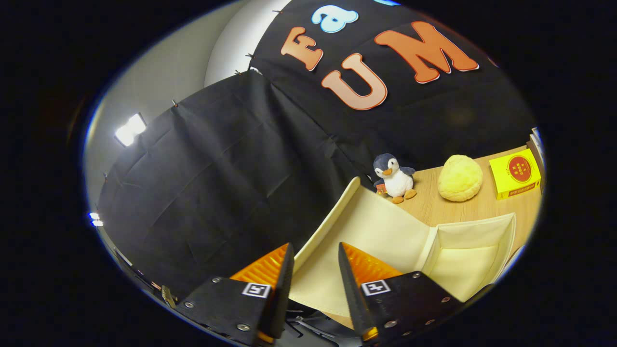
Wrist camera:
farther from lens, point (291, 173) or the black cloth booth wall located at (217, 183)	point (291, 173)
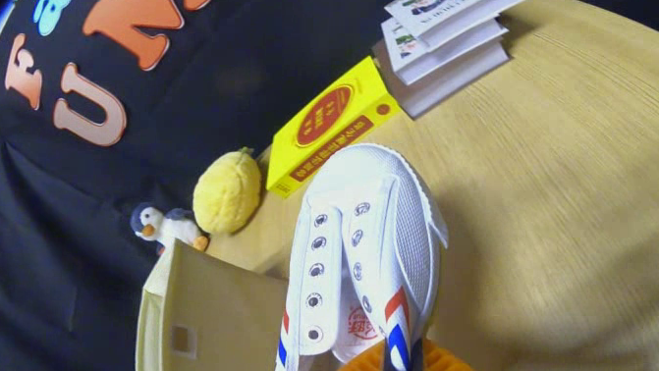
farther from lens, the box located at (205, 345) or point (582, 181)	box located at (205, 345)
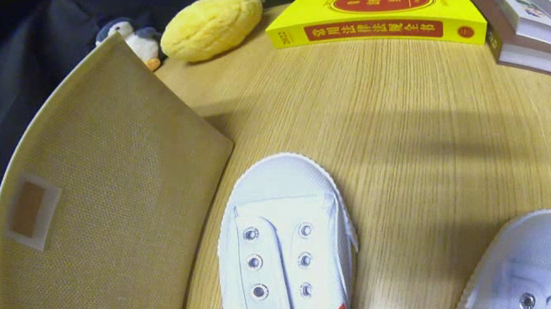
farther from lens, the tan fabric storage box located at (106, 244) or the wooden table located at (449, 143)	wooden table
